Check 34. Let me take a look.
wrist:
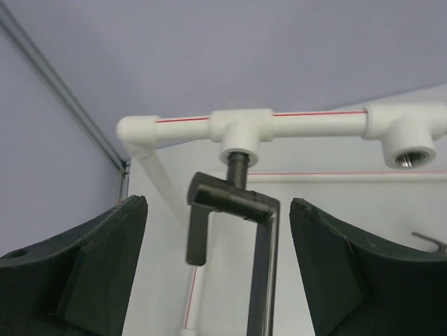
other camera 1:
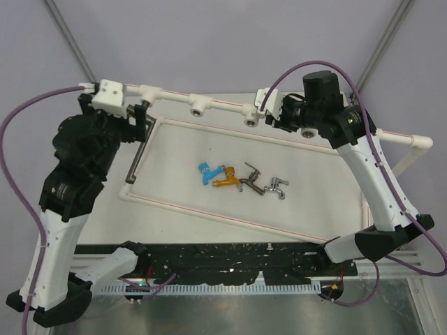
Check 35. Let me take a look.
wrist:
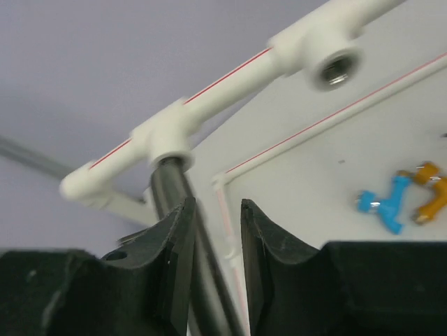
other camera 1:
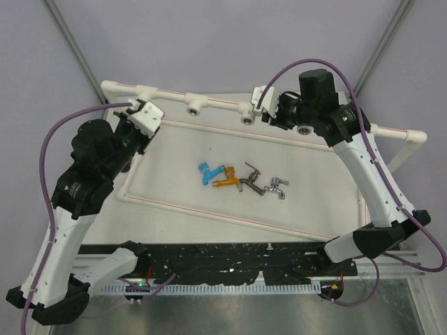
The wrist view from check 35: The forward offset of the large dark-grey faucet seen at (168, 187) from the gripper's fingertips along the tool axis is 4 cm.
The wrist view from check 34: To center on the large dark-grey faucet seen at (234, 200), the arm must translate right.
